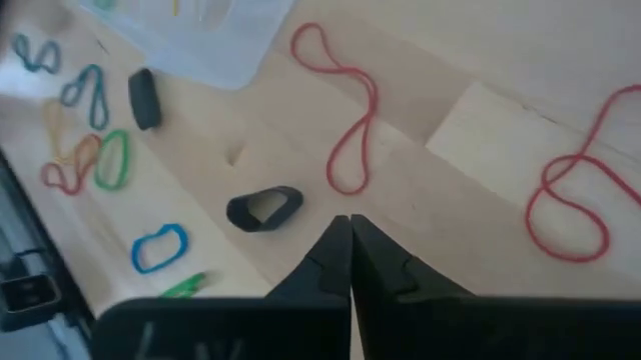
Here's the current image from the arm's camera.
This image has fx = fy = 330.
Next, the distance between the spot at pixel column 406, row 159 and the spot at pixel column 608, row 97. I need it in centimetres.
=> Estimated: 9.9 cm.
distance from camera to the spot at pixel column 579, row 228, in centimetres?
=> 15.5 cm from the camera.
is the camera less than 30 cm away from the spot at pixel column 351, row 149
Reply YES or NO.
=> YES
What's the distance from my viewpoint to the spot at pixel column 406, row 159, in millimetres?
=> Close to 196 mm.
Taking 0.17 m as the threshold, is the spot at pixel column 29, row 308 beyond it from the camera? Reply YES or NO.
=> YES
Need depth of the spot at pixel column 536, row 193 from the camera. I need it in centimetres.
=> The spot at pixel column 536, row 193 sits about 16.4 cm away.
